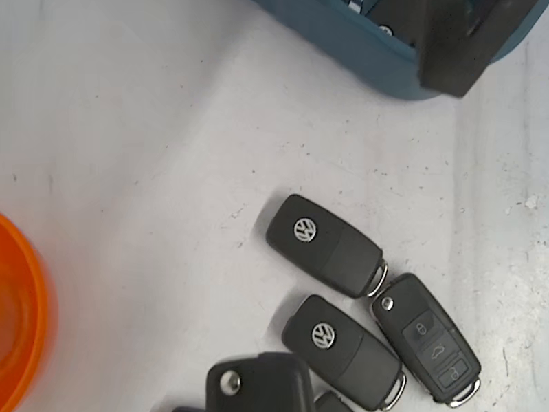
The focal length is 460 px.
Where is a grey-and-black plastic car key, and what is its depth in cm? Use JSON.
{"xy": [326, 338], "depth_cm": 24.1}
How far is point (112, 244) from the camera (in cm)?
26.4
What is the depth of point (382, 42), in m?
0.230
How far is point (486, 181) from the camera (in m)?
0.276
